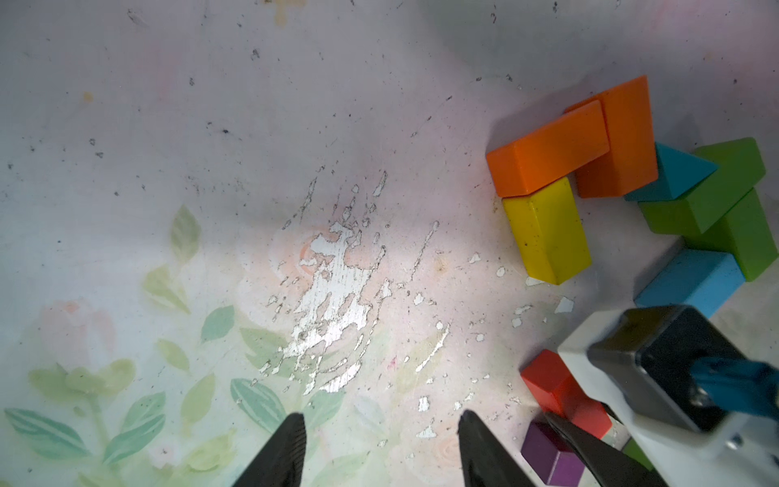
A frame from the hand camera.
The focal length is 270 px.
Estimate the physical length of the yellow brick at pixel (546,231) from the picture. [cm] Answer in JSON.
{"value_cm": 5.8}
Tell me the distance between the camera and the red brick at pixel (556,387). [cm] Answer in JSON.
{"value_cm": 18.9}
For the teal triangle at pixel (674,173) and the light-blue brick at pixel (691,278), whose distance to the camera is larger? Answer in JSON.
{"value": "light-blue brick"}
